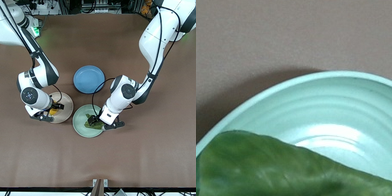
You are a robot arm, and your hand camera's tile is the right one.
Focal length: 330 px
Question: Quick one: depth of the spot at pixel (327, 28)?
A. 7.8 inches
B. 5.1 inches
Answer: A

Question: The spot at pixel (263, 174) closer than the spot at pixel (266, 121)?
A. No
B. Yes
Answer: B

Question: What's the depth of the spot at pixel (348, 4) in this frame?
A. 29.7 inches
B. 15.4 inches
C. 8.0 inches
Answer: C

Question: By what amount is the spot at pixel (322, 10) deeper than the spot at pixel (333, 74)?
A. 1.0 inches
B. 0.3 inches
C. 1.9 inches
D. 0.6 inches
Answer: A

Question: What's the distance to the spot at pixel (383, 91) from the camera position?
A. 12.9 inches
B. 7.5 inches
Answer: B

